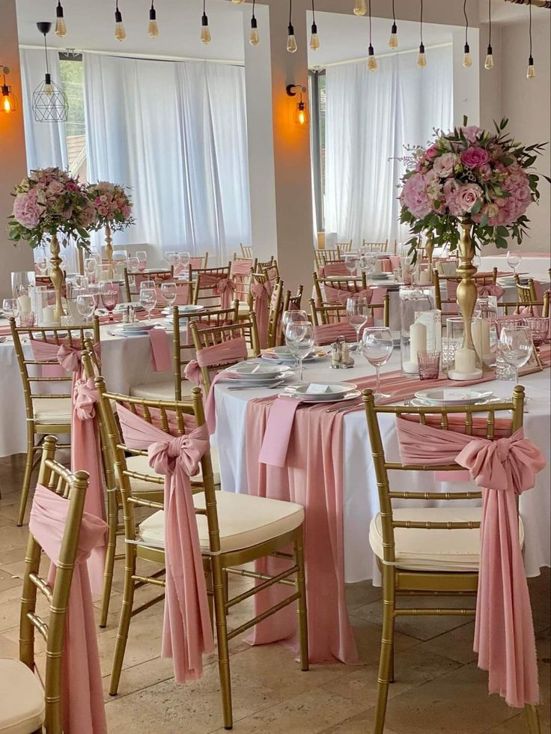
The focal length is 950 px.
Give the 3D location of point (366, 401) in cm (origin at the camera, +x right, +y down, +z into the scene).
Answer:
(24, 9, 248)

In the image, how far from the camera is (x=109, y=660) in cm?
331

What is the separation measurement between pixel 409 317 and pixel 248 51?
304 inches

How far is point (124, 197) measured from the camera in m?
7.75

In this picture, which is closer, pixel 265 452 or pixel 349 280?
pixel 265 452

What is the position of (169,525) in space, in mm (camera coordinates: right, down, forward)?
(-312, 466, 2805)

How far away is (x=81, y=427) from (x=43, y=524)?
182 centimetres

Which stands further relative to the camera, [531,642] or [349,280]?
[349,280]

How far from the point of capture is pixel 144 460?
12.1 ft

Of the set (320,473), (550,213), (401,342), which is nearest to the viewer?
(320,473)

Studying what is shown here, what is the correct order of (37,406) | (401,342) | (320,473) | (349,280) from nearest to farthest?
(320,473)
(401,342)
(37,406)
(349,280)

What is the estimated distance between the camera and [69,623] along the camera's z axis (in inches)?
77.9

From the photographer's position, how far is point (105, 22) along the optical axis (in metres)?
11.1

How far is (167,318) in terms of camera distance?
229 inches

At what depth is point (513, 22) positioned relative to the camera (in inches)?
475

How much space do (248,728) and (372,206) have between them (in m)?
12.5

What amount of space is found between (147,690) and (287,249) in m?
8.04

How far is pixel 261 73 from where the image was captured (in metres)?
10.5

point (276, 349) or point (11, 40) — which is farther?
point (11, 40)

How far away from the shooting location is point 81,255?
1034 cm

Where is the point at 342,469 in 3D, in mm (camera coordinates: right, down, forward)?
(211, 324, 3000)

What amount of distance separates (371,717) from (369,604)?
85 cm

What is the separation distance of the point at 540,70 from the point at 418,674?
10.4m
